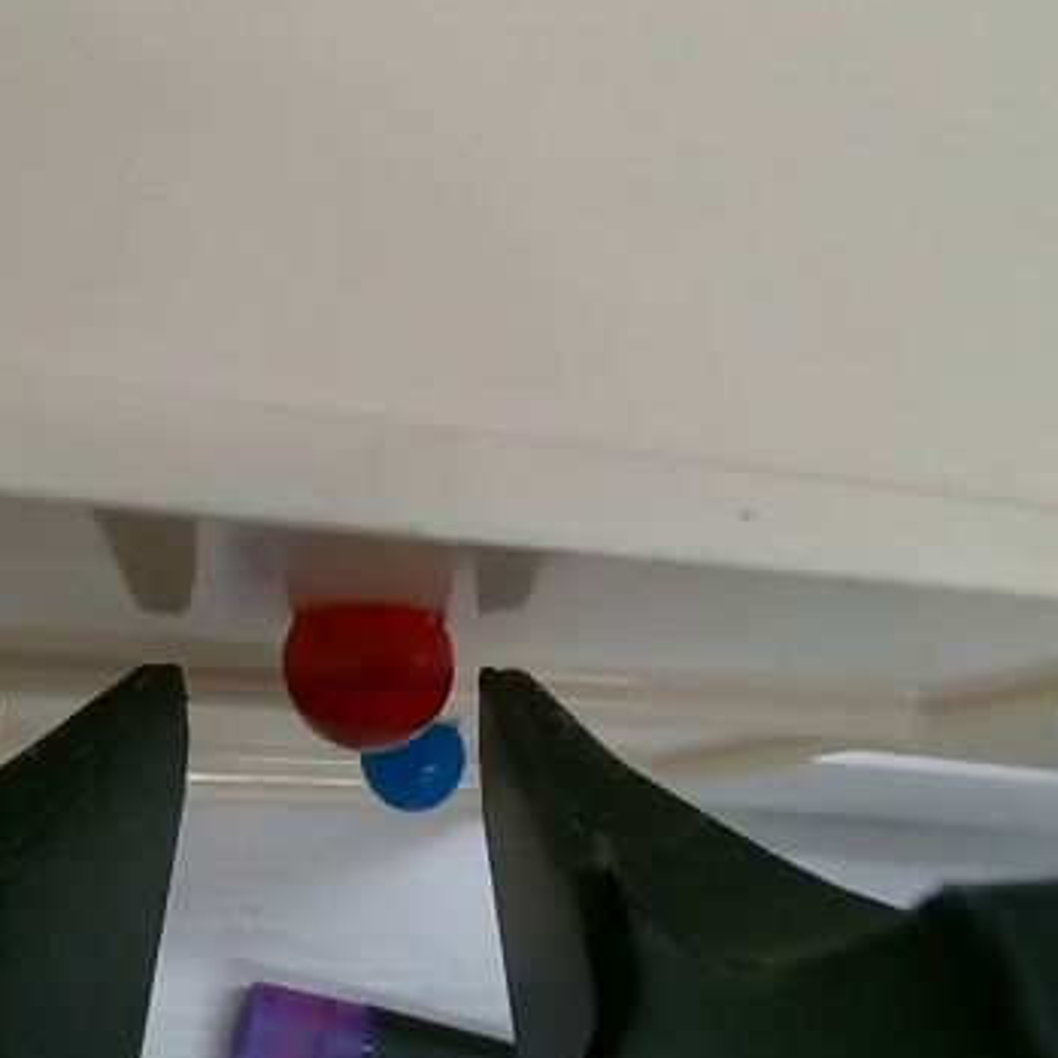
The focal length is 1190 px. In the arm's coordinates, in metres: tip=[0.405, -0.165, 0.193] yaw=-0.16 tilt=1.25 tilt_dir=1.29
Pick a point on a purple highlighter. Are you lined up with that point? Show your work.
Purple highlighter: pixel (331, 1053)
Where the gripper would land if lowered straight down: (322, 691)
Gap right in the picture ≈ 0.054 m
Gap up in the picture ≈ -0.052 m
Picture right, in the arm's axes = (cos(yaw), sin(yaw)) = (cos(-0.16), sin(-0.16)) = (0.987, -0.159)
Picture up, in the arm's axes = (-sin(yaw), cos(yaw)) = (0.159, 0.987)
Move = gap right × picture right + gap up × picture up = 0.054 × (0.987, -0.159) + (-0.052) × (0.159, 0.987) = (0.045, -0.060) m
New position = tip + move = (0.405, -0.165) + (0.045, -0.060) = (0.450, -0.225) m
Length of the move = √(0.045² + (-0.060)²) = 0.075 m
Lined up (within 0.02 m)? 0.075 ≥ 0.02, so no
